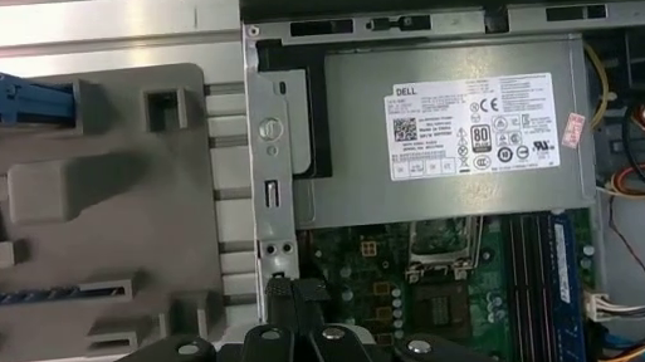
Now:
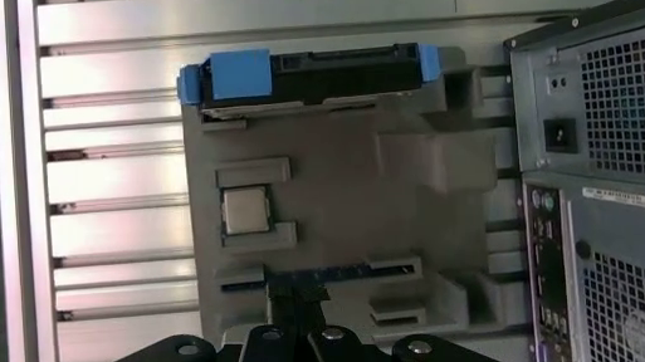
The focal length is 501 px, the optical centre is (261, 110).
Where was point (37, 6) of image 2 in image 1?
out of view
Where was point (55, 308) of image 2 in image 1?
out of view
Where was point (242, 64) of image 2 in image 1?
out of view
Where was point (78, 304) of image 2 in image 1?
out of view
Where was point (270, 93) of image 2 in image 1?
out of view
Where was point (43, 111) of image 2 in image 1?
out of view
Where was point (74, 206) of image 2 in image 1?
out of view
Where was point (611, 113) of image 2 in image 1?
hidden
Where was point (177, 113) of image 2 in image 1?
out of view
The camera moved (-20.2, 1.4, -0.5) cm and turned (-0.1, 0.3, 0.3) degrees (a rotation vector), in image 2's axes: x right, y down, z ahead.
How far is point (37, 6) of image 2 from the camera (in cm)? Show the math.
In image 1: out of view, so can't triangulate
Estimated depth ≈ 38.0 cm
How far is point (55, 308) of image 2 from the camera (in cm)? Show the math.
In image 1: out of view, so can't triangulate
Estimated depth ≈ 37.2 cm
